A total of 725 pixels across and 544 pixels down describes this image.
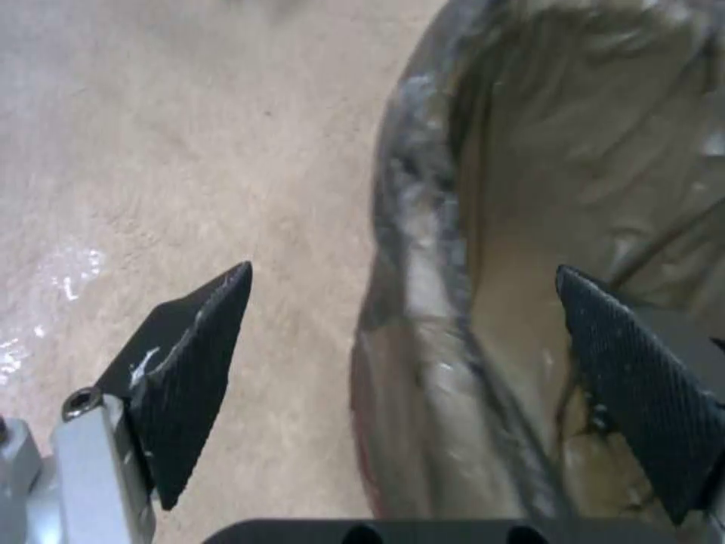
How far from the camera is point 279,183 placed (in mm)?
376

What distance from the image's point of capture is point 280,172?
383 millimetres

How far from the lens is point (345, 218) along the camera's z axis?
379 mm

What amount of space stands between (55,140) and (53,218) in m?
0.070

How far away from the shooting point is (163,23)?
43.2cm

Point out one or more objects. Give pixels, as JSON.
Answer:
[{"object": "trash can", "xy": [529, 227]}]

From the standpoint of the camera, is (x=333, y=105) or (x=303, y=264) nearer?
(x=303, y=264)

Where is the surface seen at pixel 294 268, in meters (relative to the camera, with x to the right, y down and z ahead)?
(-0.062, -0.007, 0.343)

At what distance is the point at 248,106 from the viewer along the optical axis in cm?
40.7

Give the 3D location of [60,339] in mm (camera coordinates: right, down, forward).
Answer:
(-231, 35, 282)

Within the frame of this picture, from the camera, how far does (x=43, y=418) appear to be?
266mm

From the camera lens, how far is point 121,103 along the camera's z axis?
0.375 meters

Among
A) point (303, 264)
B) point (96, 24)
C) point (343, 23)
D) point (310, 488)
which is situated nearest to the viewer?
point (310, 488)

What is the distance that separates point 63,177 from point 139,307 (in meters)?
0.126

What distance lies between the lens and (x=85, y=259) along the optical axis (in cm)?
30.6

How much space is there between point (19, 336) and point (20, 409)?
0.042m

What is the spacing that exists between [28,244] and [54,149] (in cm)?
8.0

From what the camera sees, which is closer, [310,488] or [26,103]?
[310,488]
